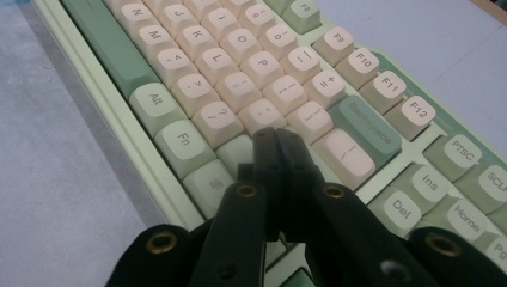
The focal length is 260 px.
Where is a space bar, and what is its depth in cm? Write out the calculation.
Location: (129, 69)
Endpoints: (94, 51), (124, 31)
Span in the image = sqrt((124 - 94)**2 + (51 - 31)**2) = 36 px
Actual span ~ 1.7 cm
Distance from the camera = focal length * actual span / span in the image = 260 * 1.7 / 36 = 12.3 cm
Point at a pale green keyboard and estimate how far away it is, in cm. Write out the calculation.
Location: (201, 71)
Endpoints: (89, 92), (487, 146)
Span in the image = sqrt((487 - 89)**2 + (146 - 92)**2) = 402 px
Actual span ~ 20.3 cm
Distance from the camera = focal length * actual span / span in the image = 260 * 20.3 / 402 = 13.1 cm
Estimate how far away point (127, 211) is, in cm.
11.6
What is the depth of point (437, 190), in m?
0.111
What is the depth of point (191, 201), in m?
0.104
